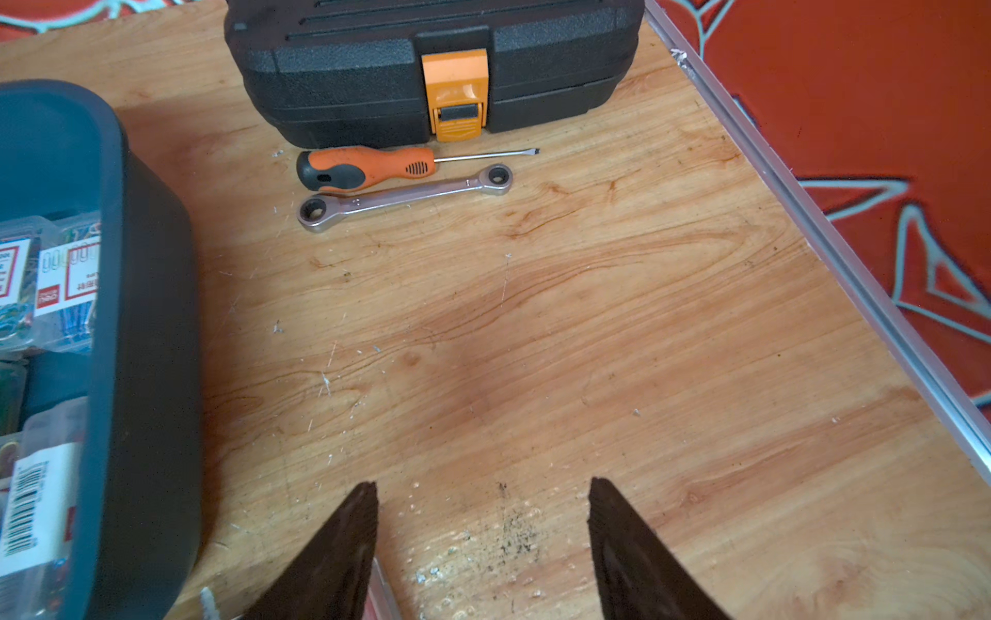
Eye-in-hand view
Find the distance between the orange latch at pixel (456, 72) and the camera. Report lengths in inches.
From the viewpoint of this photo, the orange latch at pixel (456, 72) is 7.7 in away.
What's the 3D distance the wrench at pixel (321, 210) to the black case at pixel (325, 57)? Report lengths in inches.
Between the wrench at pixel (321, 210) and the black case at pixel (325, 57), the distance is 3.1 in.
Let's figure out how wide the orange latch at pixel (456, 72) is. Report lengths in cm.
Side to side, the width of the orange latch at pixel (456, 72) is about 3.6 cm.
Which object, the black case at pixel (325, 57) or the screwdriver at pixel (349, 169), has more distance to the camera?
Of the pair the black case at pixel (325, 57) and the screwdriver at pixel (349, 169), the one farther out is the screwdriver.
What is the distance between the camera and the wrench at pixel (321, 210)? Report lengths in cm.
Along the camera's viewing axis, the wrench at pixel (321, 210) is 22.1 cm out.
